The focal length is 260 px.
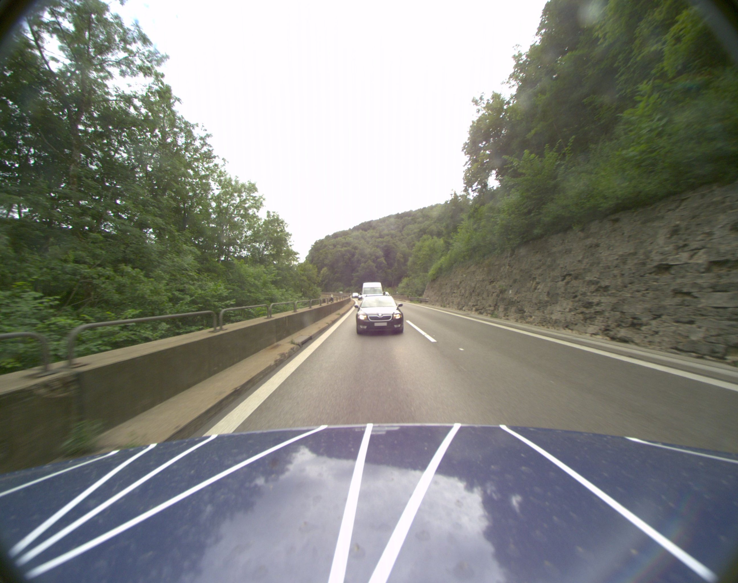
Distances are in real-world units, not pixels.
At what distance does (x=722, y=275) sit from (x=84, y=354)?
14.2 metres

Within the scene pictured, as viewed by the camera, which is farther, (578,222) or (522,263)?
(522,263)

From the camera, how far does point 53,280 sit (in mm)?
9003

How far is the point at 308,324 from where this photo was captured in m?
11.0

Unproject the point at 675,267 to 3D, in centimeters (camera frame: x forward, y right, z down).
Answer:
(619, 728, -63)

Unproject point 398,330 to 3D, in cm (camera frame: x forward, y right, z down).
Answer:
(1087, 116, 152)

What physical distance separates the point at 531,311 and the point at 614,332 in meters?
3.82

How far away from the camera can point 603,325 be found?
24.6 ft

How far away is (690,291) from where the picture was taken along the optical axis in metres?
5.75

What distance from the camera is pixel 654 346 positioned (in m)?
6.03

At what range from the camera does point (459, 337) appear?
895 cm

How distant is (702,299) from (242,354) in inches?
386

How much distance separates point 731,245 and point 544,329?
5113mm

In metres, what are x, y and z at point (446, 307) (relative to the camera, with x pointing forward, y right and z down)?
(22.82, 6.67, 1.12)

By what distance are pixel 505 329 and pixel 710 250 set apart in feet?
18.5

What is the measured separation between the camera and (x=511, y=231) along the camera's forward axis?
1484 cm

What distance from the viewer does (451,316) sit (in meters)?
15.5

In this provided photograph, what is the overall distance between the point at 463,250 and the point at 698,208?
16010mm

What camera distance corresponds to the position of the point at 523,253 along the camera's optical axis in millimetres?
13222

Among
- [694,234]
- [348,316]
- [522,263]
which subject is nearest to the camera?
[694,234]

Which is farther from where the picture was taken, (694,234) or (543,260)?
(543,260)

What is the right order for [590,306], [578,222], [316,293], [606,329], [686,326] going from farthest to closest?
1. [316,293]
2. [578,222]
3. [590,306]
4. [606,329]
5. [686,326]

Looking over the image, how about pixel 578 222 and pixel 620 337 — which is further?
pixel 578 222
